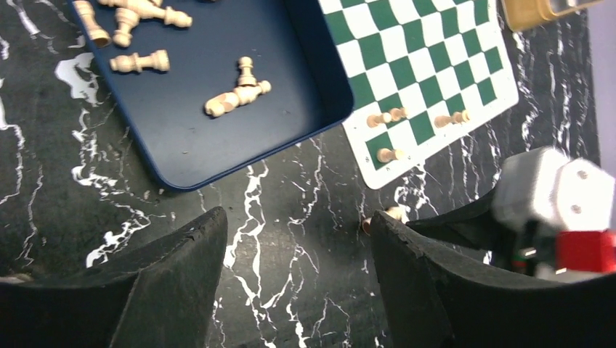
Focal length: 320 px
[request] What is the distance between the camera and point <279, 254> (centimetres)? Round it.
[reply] 32 centimetres
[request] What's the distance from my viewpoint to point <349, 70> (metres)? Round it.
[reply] 0.35 metres
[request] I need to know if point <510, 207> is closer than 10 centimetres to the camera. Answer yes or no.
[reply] No
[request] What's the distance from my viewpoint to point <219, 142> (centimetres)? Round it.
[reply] 29 centimetres
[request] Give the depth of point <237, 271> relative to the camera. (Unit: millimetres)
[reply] 299 millimetres
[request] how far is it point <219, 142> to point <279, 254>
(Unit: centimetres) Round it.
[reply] 13 centimetres
